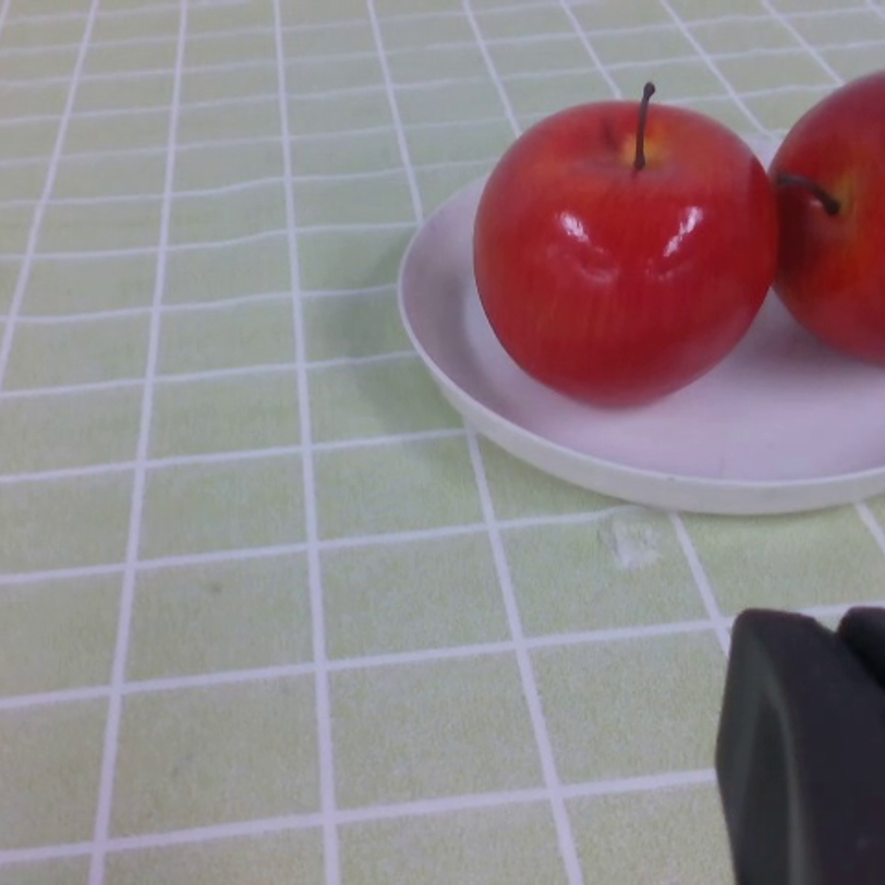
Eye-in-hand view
From this photo, how wide is the apple?
about 0.080 m
Not the pixel distance, the real one: how far is the apple at pixel column 627, row 247 from the white plate at pixel column 731, row 452?
about 0.068 m
